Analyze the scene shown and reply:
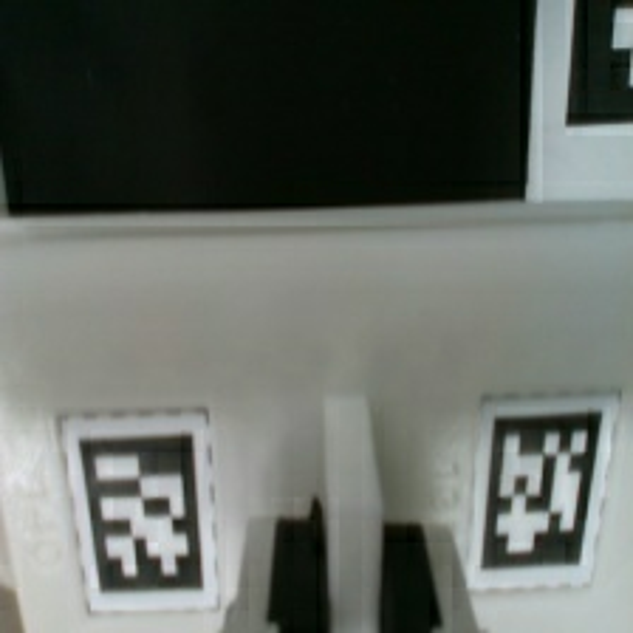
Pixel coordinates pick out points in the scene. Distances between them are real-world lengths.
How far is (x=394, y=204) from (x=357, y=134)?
1.7 cm

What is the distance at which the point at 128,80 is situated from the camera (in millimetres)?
125

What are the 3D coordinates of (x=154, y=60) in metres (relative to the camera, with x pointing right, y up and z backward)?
(-0.046, 0.039, -0.124)

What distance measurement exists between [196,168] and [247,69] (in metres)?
0.022

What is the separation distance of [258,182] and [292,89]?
0.018 metres

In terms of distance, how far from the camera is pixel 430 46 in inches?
5.04

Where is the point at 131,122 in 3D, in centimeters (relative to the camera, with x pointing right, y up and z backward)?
(-5.4, 3.0, -12.7)

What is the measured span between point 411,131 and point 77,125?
9.5 centimetres

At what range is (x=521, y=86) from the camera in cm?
13.2

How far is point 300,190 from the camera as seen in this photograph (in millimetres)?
133

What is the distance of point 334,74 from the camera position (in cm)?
12.8

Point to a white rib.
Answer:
(348,467)

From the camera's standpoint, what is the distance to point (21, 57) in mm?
122

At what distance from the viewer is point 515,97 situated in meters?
0.132

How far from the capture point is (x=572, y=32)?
0.427ft
